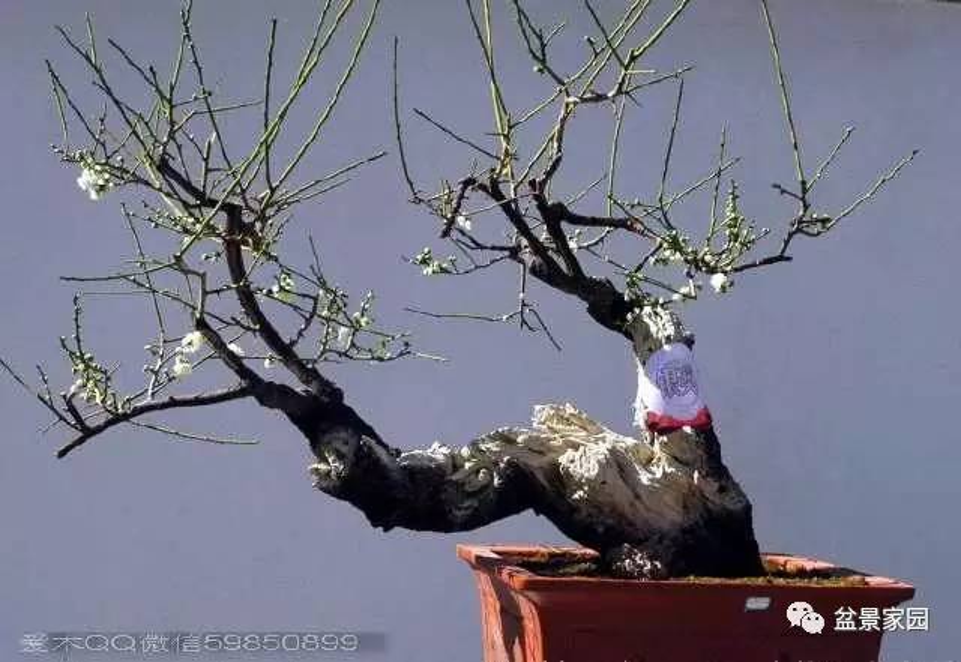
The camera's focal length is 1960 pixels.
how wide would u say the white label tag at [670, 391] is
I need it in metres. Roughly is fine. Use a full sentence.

The breadth of the white label tag at [670, 391] is about 0.05 m.

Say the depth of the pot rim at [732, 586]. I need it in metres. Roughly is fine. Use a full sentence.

Seen from the camera, the pot rim at [732, 586] lies at a depth of 1.60 m.

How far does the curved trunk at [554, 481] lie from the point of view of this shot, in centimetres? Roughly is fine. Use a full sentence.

From where the picture was taken, the curved trunk at [554, 481] is about 177 cm away.

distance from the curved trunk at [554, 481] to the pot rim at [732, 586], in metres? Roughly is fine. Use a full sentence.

From the curved trunk at [554, 481] to the pot rim at [732, 586] it is 0.23 m.

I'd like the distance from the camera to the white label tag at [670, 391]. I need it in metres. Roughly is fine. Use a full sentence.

The white label tag at [670, 391] sits 1.73 m from the camera.

